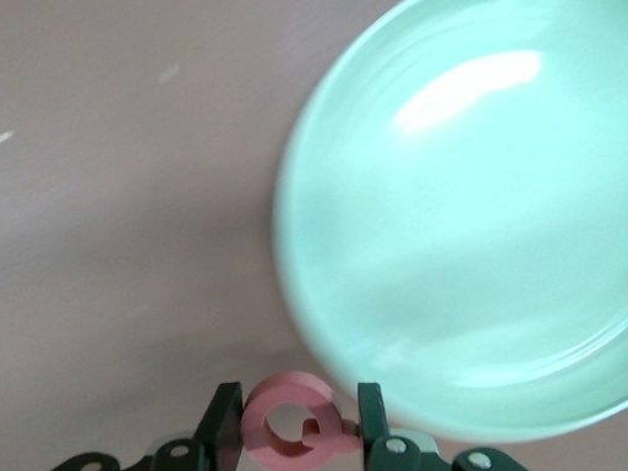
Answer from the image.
**From the camera's point of view, which is nearer: the surface at (321, 366) or the surface at (321, 26)?**
the surface at (321, 26)

**What's the depth to the pink letter at (288, 425), in mm?**
about 237 millimeters

**what is distance of the surface at (175, 11) to the camera
[mm]**
about 199 millimeters

**Find the depth of the surface at (121, 372). [mm]**
about 234 millimeters

